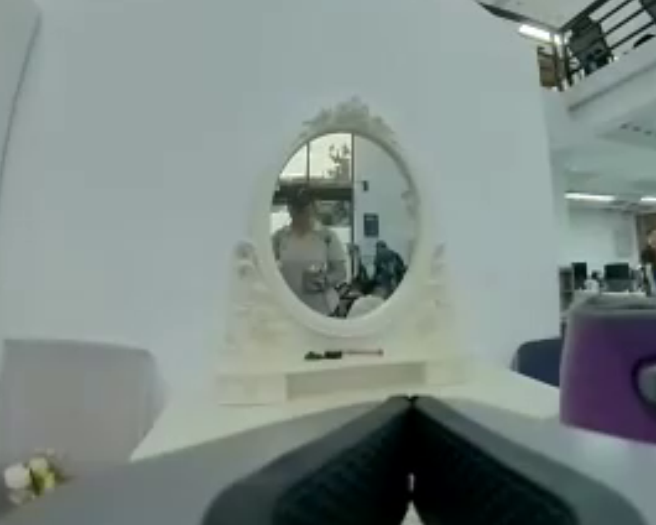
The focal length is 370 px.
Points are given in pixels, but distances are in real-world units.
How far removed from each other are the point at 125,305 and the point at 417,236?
2.871 feet

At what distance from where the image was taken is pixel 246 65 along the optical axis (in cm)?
106.9

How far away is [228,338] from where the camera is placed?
1036 mm

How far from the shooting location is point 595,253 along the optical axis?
457.4 cm

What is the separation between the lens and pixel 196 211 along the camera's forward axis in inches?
41.43

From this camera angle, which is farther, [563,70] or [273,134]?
[563,70]

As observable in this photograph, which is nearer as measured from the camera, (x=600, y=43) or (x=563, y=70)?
(x=600, y=43)

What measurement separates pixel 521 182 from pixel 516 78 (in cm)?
45.0

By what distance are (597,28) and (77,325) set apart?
4.324 metres

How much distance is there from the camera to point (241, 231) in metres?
1.066

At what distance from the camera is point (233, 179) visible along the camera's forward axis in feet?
3.489

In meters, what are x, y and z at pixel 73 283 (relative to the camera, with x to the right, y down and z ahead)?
(-0.726, 0.074, 1.005)

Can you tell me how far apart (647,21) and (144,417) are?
4.384 meters

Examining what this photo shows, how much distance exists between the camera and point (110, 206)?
1.023m

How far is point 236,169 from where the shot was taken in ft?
3.494

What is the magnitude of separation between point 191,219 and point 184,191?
0.266 feet

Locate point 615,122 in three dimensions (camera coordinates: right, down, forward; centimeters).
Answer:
(249.2, -119.2, 251.4)

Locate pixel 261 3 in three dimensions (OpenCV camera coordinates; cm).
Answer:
(-25.3, -84.5, 107.7)

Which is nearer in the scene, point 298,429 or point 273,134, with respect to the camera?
point 298,429

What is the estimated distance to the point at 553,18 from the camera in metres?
3.750

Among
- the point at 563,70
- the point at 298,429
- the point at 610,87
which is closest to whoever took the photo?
the point at 298,429

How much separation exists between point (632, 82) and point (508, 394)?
9.620ft

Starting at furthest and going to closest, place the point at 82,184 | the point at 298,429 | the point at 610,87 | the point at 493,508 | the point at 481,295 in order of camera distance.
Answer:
the point at 610,87, the point at 481,295, the point at 82,184, the point at 298,429, the point at 493,508
